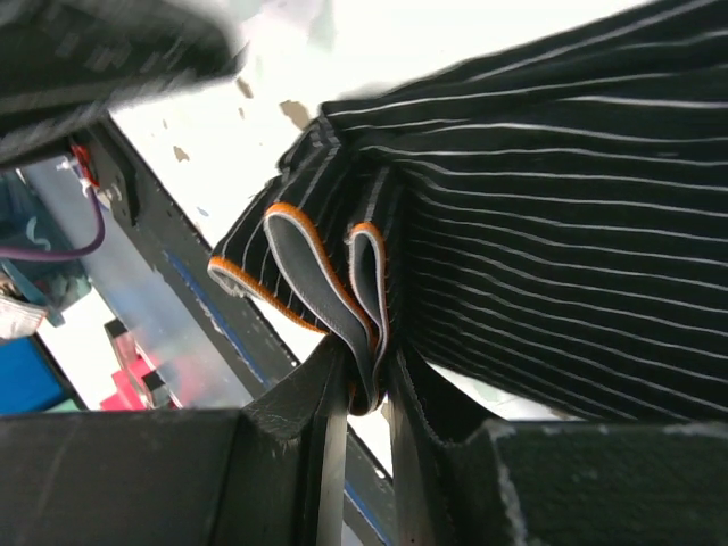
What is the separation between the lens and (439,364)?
0.487 feet

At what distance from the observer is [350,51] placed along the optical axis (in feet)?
0.403

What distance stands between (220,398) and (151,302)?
12.8 centimetres

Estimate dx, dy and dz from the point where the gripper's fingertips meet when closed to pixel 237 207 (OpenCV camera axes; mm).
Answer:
(-67, -54, 74)

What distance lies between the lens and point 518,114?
0.298 ft

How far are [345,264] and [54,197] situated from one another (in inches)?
26.30

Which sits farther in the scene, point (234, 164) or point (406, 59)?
point (234, 164)

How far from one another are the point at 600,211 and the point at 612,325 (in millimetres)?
28

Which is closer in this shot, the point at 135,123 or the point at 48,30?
the point at 48,30

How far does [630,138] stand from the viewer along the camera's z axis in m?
0.080

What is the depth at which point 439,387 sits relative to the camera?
91 millimetres

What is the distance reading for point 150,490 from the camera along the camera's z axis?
31mm

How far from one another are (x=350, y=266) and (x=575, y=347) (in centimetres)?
5.9

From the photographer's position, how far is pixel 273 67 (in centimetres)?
15.0

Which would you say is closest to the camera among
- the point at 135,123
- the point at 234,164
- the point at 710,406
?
the point at 710,406

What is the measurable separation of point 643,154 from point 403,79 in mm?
61

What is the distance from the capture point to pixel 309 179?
10.5 centimetres

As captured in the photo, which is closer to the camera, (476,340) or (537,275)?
(537,275)

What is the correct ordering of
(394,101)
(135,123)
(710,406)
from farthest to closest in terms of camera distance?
(135,123)
(394,101)
(710,406)

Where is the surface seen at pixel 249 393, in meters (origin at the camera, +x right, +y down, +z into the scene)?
(-0.098, 0.089, 0.353)

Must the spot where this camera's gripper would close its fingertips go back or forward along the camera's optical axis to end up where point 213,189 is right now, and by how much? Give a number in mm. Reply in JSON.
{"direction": "forward", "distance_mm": 84}

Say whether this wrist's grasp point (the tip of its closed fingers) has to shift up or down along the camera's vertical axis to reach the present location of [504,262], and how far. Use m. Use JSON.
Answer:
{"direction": "up", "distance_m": 0.022}

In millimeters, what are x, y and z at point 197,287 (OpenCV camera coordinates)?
(-129, 5, 328)

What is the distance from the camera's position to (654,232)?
86mm

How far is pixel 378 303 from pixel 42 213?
777mm

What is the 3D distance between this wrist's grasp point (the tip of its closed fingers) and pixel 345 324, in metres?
0.040

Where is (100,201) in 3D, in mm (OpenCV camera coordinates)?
(-260, -75, 424)
